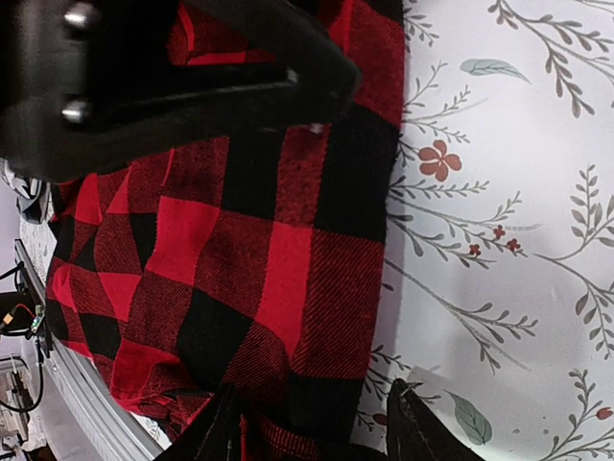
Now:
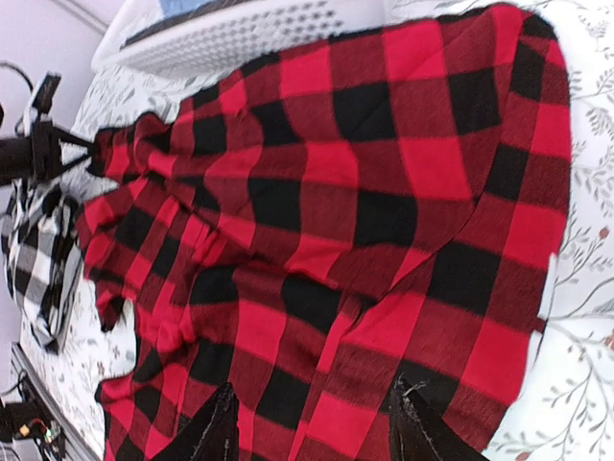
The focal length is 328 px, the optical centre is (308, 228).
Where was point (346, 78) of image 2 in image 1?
out of view
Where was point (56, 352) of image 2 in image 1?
[38, 220]
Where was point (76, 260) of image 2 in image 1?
hidden
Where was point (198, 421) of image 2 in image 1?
on the gripper
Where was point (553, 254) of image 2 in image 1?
out of view
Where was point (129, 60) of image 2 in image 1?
out of view
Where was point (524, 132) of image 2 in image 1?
out of view
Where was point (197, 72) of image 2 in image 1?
out of view
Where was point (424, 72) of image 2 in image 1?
out of view
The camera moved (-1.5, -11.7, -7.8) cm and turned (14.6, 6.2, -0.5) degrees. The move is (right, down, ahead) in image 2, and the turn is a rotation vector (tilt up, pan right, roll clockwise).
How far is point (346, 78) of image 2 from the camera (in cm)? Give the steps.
In image 1: out of view, so can't triangulate
Estimated depth ≈ 19.3 cm
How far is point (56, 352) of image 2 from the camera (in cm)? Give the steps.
In image 1: (38, 220)
Lens distortion: too large to triangulate
Estimated depth ≈ 35.4 cm
